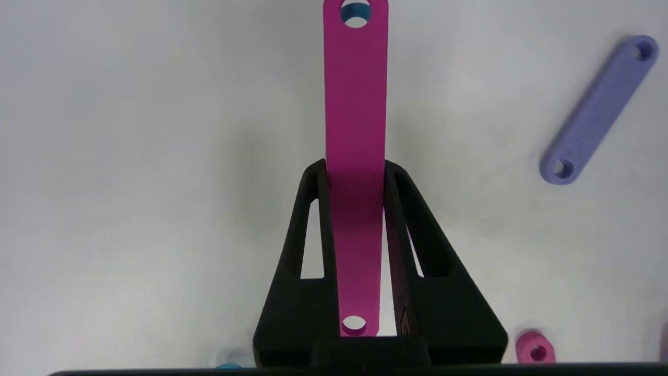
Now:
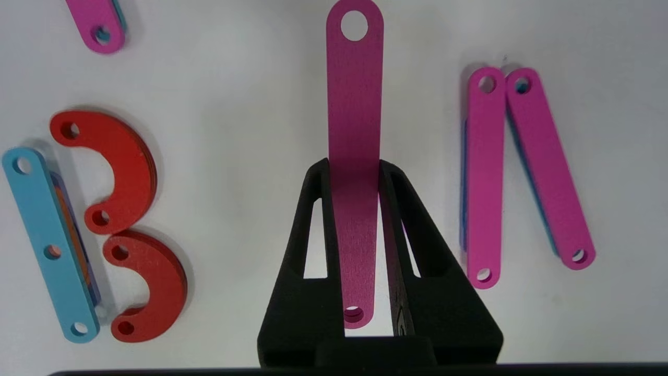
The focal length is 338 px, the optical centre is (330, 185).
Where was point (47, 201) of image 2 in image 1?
out of view
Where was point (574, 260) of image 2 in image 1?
out of view
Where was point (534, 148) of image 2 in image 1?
out of view
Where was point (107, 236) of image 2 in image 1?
out of view
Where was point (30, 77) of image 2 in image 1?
[242, 291]
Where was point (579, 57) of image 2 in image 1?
out of view
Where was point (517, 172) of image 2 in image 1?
out of view
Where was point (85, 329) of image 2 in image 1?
out of view
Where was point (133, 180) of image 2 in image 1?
out of view
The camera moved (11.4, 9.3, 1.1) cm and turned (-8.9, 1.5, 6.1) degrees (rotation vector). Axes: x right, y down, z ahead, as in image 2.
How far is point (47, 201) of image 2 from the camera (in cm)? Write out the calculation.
Same point in image 1: out of view, so can't triangulate
Estimated depth ≈ 18.3 cm
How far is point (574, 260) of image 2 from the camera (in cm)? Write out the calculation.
Same point in image 1: out of view, so can't triangulate
Estimated depth ≈ 21.1 cm
